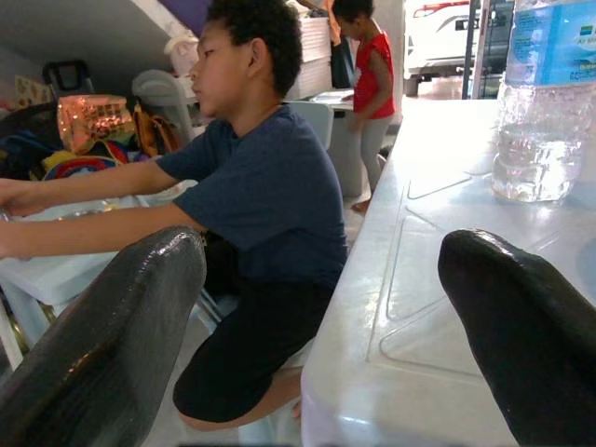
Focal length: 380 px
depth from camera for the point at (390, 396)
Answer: Close to 164mm.
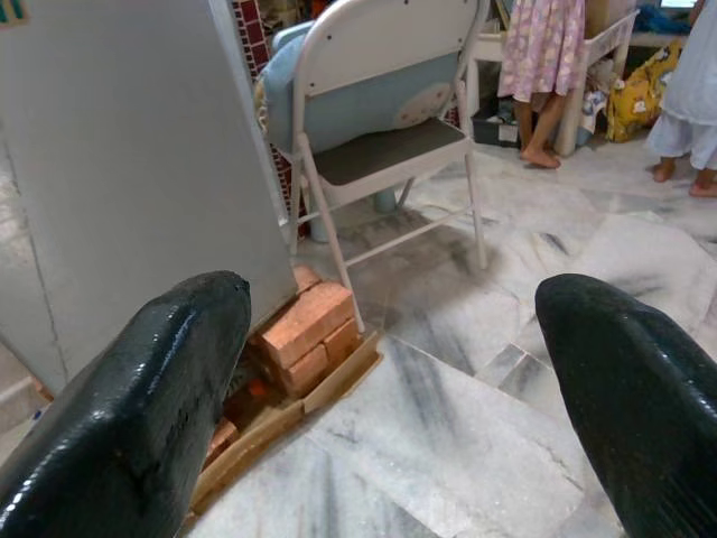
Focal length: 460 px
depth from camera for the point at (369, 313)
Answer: Close to 1193mm.
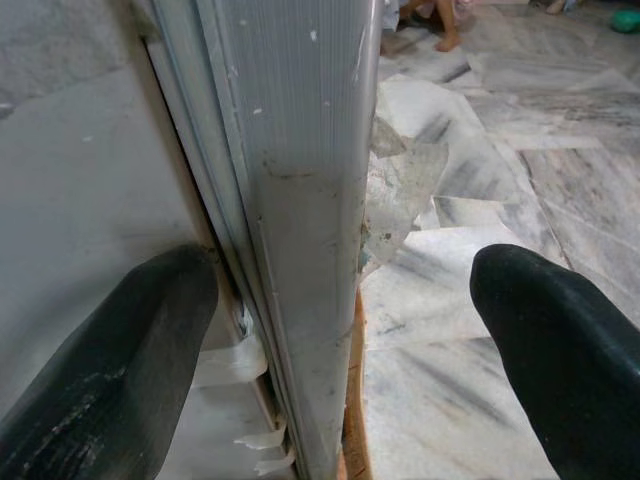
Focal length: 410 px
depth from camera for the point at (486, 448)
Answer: Close to 762mm.
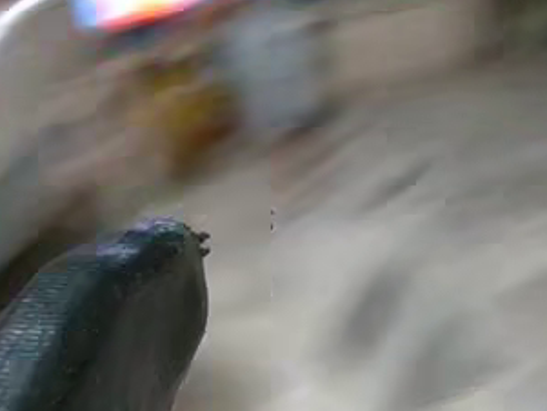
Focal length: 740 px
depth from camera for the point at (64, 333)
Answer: Close to 69mm.
